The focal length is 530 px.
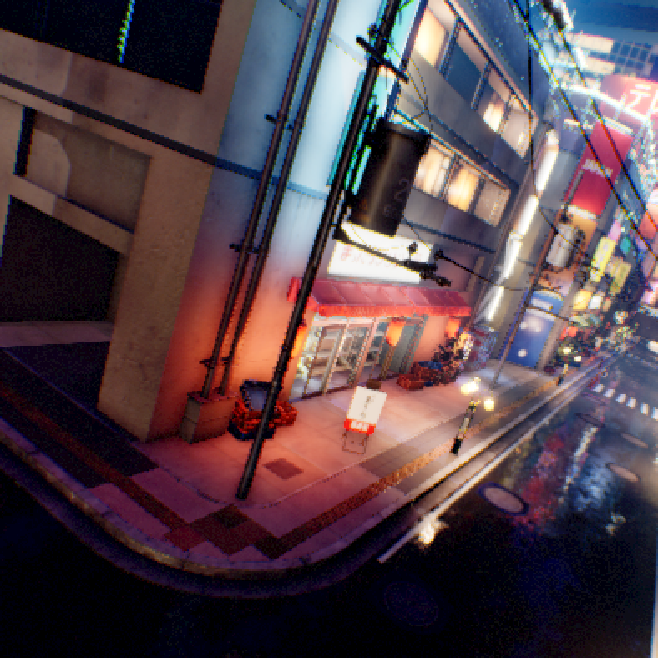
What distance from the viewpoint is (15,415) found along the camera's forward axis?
36.9 ft

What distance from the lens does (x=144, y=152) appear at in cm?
1115

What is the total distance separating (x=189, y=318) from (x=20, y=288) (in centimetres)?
669

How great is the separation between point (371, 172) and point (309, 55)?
13.1 ft

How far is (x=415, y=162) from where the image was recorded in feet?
26.8

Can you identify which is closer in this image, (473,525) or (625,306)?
(473,525)

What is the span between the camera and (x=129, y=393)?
11725 mm

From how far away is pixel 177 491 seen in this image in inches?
400

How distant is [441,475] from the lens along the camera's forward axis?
13740 millimetres

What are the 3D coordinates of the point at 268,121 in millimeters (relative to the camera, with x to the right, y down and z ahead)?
(-1055, -3910, 10618)

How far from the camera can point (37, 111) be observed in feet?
45.8

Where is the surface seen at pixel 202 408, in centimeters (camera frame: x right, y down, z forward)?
(-255, 170, 1174)

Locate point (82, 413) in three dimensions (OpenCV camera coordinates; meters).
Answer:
(-4.98, 1.79, 11.95)

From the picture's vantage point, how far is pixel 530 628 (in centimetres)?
918

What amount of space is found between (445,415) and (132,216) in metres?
11.5

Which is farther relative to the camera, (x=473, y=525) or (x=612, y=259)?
(x=612, y=259)

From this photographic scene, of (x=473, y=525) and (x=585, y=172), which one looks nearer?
(x=473, y=525)

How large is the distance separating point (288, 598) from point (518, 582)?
16.6 feet

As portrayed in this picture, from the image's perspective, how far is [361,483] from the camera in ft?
40.0

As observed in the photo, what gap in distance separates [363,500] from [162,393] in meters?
4.72

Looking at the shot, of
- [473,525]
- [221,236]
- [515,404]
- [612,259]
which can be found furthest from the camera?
[612,259]

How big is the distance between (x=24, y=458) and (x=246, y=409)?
415 cm

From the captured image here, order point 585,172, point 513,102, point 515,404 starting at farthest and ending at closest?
point 585,172, point 515,404, point 513,102
